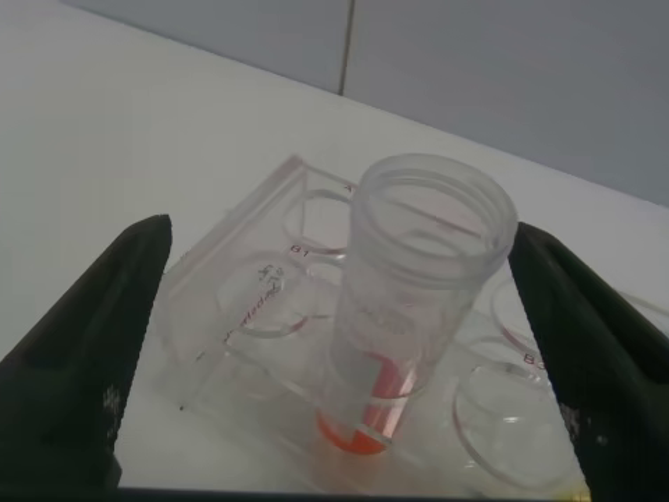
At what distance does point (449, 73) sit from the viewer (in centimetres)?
30.2

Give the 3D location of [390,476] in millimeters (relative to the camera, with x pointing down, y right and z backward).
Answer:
(82, 20, -166)

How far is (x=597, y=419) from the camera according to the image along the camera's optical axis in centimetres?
8.5

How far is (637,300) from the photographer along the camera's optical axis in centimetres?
24.4

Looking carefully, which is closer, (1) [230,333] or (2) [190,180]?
(1) [230,333]

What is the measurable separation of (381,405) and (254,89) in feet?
0.873

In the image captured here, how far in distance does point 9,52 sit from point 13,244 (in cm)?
23.4

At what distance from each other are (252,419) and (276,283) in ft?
0.225

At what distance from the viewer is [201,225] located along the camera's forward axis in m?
0.245

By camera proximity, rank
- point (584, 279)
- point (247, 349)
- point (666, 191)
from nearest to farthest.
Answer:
1. point (584, 279)
2. point (247, 349)
3. point (666, 191)

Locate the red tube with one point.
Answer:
(416,301)

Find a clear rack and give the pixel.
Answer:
[261, 301]

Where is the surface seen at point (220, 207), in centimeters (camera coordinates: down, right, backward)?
(-2.5, -6.6, -25.7)

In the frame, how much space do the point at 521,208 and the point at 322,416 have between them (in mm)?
184

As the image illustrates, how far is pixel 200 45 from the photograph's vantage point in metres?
0.382

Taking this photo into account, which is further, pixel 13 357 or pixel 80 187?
pixel 80 187

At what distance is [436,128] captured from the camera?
33.2 centimetres

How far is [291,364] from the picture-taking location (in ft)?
0.624

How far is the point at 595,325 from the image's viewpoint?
0.089 m
